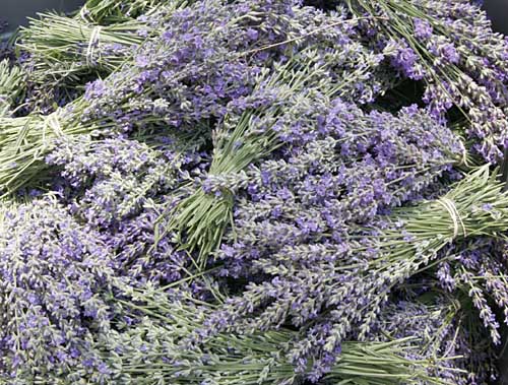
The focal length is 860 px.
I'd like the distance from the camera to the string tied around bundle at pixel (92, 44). About 91.1 cm
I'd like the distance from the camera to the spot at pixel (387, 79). About 90.4 cm
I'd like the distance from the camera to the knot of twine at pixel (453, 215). About 83.2 cm
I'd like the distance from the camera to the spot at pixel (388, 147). About 82.4 cm
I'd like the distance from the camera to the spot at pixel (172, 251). About 82.1 cm
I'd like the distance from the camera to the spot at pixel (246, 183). About 80.0 cm
